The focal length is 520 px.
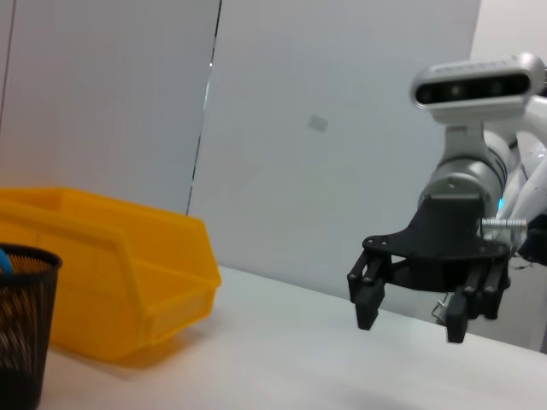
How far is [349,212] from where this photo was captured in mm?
819

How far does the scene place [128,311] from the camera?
1.406ft

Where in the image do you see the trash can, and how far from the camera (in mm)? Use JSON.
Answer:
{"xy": [112, 282], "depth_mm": 432}

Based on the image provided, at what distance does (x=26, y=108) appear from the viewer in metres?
0.535

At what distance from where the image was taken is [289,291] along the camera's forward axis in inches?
31.07

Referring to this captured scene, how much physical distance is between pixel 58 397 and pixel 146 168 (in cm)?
42.3

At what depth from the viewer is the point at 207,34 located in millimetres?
838

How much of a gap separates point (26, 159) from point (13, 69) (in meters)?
0.092

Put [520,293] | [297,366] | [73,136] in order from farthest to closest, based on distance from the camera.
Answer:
[520,293], [73,136], [297,366]

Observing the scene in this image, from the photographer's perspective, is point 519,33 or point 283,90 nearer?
point 283,90

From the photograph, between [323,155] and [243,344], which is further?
[323,155]

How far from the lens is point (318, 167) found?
32.61 inches

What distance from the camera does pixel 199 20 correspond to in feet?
2.657

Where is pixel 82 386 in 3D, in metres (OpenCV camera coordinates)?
(-0.144, 0.139, 0.407)

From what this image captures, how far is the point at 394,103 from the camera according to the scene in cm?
79.3

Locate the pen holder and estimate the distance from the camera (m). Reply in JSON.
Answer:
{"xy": [21, 333], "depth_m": 0.336}

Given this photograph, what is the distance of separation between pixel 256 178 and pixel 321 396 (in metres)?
0.452

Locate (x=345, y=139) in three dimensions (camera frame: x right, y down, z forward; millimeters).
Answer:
(122, -106, 814)

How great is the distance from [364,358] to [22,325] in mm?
371
